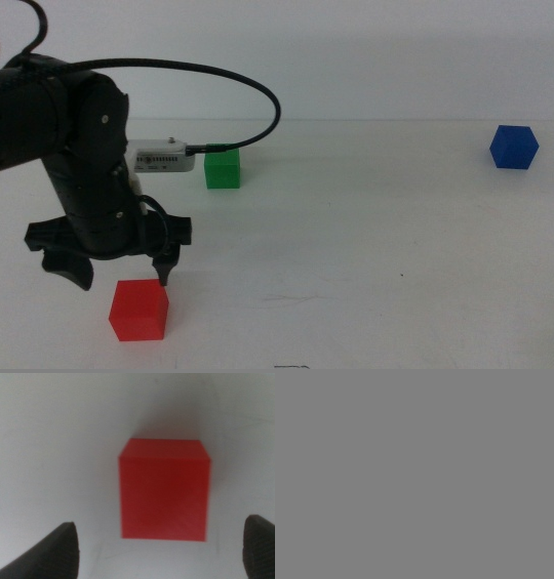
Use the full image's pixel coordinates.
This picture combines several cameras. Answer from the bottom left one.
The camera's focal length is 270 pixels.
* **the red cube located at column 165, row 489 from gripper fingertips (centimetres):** 3
